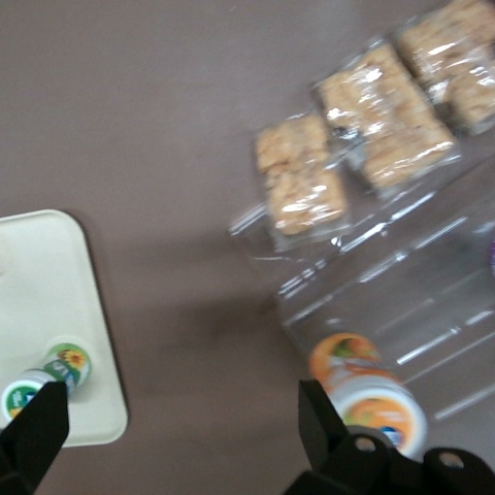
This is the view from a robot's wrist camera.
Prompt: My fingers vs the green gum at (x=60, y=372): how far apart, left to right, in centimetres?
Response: Around 14.2 centimetres left.

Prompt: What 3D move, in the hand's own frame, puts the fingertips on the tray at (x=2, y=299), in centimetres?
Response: The TCP reaches the tray at (x=2, y=299) after a tool-frame translation of 21.9 centimetres left, 3.8 centimetres down and 27.1 centimetres forward.

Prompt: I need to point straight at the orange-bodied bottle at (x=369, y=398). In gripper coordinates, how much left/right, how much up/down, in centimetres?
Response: The gripper should go 10.1 centimetres right and 4.3 centimetres down.

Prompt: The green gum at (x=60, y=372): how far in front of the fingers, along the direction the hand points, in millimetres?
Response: 226 millimetres.

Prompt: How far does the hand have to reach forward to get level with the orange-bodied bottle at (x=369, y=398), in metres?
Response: Approximately 0.069 metres.

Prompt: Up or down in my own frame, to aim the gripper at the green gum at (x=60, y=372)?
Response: For pointing at the green gum at (x=60, y=372), the required vertical shift in the gripper's own frame is down.

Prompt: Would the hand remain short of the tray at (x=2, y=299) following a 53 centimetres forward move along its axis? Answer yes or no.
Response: no

